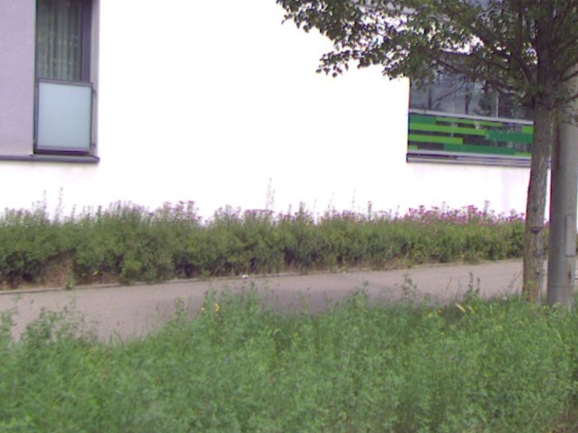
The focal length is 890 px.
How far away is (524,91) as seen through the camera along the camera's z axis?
7896mm

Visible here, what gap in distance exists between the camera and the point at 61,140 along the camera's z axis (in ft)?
40.4

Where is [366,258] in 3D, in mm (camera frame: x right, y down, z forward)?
(1208, 629, 14237)

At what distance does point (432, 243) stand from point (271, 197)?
9.39ft

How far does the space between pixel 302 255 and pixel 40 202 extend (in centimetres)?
385

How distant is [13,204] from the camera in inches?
466

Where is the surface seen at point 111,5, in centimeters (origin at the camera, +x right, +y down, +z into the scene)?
(-255, -291, 1264)

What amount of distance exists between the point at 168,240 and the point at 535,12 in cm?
599

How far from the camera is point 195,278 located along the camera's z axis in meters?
11.8

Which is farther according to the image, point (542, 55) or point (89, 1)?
point (89, 1)

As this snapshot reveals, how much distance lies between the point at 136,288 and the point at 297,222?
322cm

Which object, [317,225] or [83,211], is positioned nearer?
[83,211]

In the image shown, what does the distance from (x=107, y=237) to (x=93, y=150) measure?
6.07 feet

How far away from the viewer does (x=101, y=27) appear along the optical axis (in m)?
12.6

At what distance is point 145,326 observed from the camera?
8.50 metres

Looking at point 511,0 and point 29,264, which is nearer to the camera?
point 511,0

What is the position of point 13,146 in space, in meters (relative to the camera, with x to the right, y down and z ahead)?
(-3.71, -0.90, 11.85)

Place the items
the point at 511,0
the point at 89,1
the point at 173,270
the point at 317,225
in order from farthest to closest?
the point at 317,225, the point at 89,1, the point at 173,270, the point at 511,0

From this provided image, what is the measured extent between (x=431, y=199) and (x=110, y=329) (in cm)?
1027

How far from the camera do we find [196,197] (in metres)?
13.8

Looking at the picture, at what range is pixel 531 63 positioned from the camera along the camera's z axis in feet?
25.2

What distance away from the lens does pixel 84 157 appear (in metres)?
12.4

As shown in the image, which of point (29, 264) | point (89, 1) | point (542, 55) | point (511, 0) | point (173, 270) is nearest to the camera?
point (511, 0)
